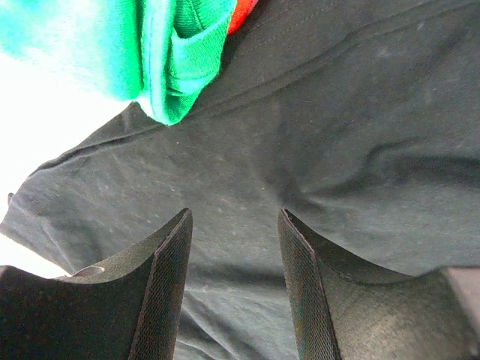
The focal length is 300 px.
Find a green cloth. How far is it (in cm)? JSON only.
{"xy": [147, 52], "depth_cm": 10.5}
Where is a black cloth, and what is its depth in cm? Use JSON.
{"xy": [337, 116], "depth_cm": 12.6}
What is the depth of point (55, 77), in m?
0.10
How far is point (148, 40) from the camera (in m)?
0.10
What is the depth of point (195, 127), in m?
0.15
